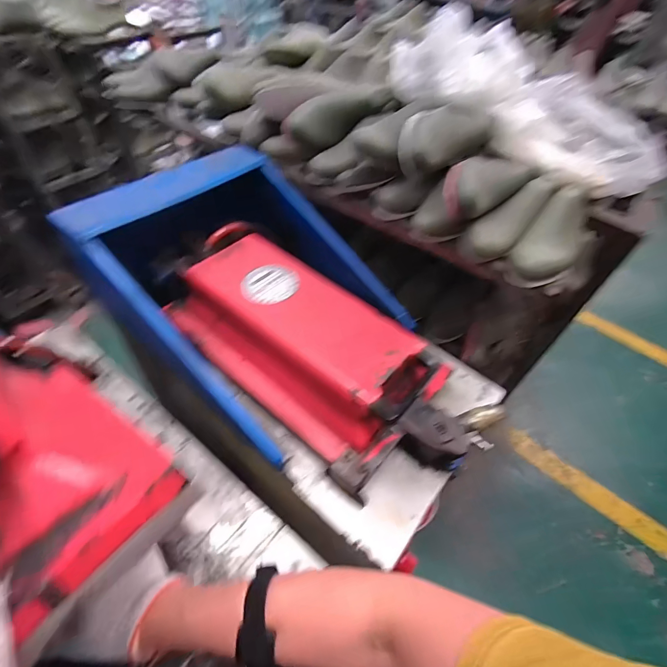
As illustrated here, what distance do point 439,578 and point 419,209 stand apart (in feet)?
3.60

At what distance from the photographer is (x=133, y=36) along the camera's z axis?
5.146 feet

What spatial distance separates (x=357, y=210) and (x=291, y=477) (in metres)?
0.52

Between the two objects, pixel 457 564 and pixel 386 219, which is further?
pixel 457 564

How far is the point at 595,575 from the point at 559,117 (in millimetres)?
1442

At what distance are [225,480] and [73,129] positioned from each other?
5.983 feet

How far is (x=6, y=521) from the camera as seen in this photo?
0.24m

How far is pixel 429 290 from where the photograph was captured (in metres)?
0.89

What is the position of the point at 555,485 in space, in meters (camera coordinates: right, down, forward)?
(0.897, 0.615, 1.504)

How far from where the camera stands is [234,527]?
542mm

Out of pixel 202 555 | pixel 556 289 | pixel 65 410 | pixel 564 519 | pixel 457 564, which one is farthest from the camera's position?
pixel 564 519

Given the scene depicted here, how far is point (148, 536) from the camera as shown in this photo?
25.6cm

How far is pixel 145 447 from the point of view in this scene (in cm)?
32.0

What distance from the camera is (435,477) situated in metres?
0.60

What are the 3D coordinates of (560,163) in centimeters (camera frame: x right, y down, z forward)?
(44.5, -33.3, 73.3)

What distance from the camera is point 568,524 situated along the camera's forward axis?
1.39m

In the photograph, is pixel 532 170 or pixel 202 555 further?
pixel 532 170

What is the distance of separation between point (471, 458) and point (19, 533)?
1416 millimetres

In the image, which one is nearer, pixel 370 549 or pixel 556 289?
pixel 370 549

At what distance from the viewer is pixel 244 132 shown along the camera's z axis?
2.688 feet

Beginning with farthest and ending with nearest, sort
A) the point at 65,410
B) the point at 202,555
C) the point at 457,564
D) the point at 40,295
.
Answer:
the point at 40,295
the point at 457,564
the point at 202,555
the point at 65,410

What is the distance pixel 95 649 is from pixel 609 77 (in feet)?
6.14

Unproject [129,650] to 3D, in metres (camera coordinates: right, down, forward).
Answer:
(-0.183, 0.284, 0.336)
